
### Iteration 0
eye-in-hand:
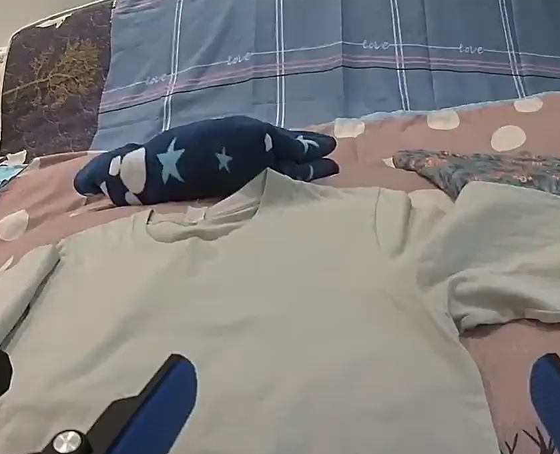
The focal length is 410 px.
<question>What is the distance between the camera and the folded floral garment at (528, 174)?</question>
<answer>~36 cm.</answer>

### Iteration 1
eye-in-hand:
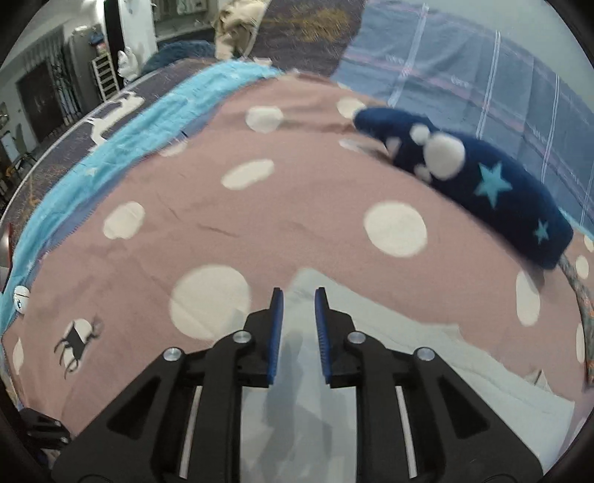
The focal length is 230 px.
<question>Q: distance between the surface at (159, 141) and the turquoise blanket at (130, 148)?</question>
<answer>~6 cm.</answer>
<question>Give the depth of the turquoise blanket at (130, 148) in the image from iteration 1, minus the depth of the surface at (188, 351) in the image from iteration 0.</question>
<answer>5 cm.</answer>

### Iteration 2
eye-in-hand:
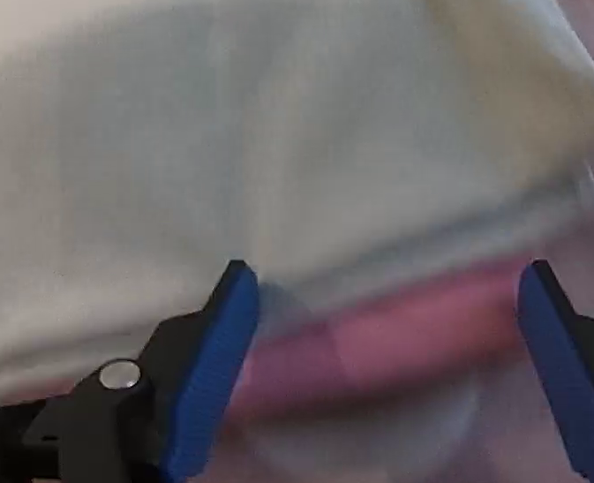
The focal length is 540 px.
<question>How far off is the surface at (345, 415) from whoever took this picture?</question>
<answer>~13 cm.</answer>
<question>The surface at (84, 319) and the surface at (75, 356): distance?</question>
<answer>~1 cm.</answer>
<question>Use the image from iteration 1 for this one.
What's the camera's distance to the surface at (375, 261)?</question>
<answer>~20 cm.</answer>
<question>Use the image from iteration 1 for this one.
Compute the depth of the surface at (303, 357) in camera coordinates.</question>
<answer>~15 cm.</answer>
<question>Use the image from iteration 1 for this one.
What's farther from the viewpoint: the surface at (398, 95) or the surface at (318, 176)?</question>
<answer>The surface at (398, 95).</answer>
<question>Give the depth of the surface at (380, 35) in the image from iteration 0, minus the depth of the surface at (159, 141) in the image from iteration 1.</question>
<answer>60 cm.</answer>
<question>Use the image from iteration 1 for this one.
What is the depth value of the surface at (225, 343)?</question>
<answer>~7 cm.</answer>
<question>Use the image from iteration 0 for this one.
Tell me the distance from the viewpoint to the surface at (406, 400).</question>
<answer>~21 cm.</answer>
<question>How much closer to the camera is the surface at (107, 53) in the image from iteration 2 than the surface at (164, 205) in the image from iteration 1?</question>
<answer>12 cm.</answer>
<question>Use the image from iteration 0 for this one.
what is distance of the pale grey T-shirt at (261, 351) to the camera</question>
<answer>~28 cm.</answer>
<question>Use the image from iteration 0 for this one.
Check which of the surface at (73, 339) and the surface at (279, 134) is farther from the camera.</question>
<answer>The surface at (279, 134).</answer>
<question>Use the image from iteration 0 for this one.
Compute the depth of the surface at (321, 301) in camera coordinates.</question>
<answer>~30 cm.</answer>
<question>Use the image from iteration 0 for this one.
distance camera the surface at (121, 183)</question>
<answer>~57 cm.</answer>
